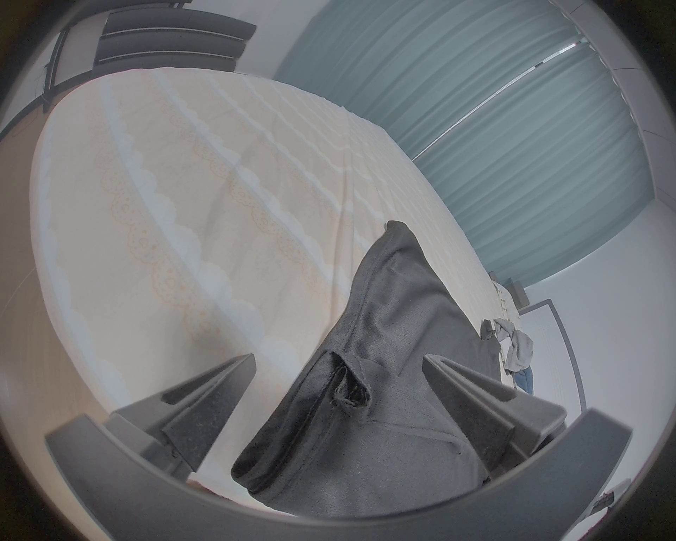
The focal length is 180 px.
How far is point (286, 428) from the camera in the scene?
72 millimetres

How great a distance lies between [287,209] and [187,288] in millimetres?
102

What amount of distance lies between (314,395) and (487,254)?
1.994 m

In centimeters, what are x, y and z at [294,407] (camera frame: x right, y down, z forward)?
(-2.2, 7.1, 8.0)

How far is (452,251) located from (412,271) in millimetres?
389

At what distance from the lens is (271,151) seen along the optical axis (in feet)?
0.569

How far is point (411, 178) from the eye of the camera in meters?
0.617

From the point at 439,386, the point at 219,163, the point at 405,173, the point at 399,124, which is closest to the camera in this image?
the point at 439,386

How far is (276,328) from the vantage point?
10.3 cm

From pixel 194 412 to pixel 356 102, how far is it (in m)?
1.915

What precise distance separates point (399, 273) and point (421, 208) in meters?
0.366

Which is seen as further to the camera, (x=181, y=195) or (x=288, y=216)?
(x=288, y=216)

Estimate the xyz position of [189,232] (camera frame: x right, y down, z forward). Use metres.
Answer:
(-0.087, -0.023, 0.089)

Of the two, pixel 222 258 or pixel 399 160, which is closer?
pixel 222 258

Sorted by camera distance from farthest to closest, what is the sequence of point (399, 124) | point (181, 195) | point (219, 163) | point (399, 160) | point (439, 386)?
point (399, 124) > point (399, 160) > point (219, 163) > point (181, 195) > point (439, 386)

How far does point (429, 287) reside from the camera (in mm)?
240

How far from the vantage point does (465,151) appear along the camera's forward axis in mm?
1074

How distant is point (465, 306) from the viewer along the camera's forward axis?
37.2 centimetres

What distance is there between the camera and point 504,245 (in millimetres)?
1310

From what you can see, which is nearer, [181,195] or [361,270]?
[181,195]

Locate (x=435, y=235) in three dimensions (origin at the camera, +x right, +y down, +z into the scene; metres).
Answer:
(0.261, -0.093, 0.444)

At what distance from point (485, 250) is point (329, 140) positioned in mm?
1805

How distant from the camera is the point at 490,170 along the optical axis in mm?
1055
